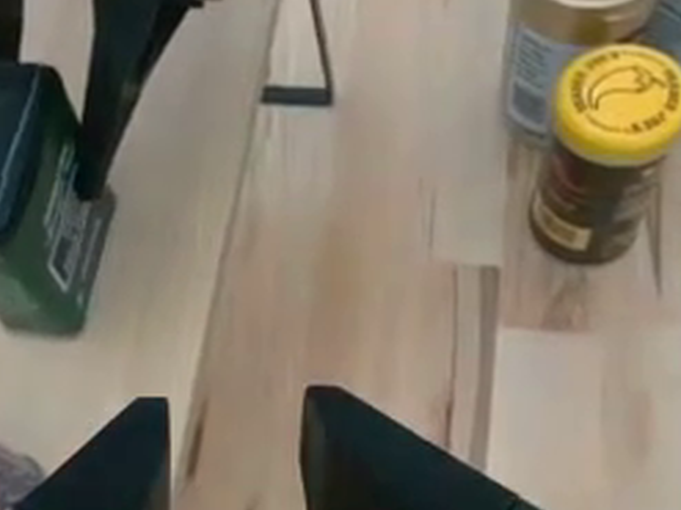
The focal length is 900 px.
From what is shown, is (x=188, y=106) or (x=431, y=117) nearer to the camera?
(x=188, y=106)

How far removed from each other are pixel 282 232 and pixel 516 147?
0.417ft

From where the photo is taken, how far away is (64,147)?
269mm

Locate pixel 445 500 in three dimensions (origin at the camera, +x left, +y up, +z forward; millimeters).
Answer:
(-9, -21, 80)

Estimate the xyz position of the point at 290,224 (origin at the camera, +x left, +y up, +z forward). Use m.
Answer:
(0.028, 0.016, 0.479)

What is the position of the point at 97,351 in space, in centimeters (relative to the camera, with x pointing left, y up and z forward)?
(8.3, -3.3, 29.8)

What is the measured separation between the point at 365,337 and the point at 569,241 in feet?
0.338

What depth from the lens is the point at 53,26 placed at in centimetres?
35.9

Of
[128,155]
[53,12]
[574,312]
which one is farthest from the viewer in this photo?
[574,312]

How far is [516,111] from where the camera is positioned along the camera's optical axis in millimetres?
470

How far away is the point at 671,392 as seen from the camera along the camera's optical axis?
43.0cm

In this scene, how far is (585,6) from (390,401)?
0.623 ft

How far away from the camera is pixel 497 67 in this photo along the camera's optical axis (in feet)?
1.677

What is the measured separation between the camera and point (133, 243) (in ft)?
1.033

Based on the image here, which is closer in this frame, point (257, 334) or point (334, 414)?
point (334, 414)

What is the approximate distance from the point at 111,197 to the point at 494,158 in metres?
0.236

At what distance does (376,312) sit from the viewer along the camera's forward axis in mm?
455

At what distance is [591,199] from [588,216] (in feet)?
0.046

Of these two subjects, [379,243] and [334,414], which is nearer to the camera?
[334,414]

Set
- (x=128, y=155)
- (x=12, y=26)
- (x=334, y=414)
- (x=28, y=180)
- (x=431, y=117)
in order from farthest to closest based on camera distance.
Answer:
(x=431, y=117), (x=128, y=155), (x=12, y=26), (x=28, y=180), (x=334, y=414)

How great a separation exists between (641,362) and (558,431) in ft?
0.162

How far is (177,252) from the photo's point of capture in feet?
1.026

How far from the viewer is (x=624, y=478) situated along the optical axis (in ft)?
1.360
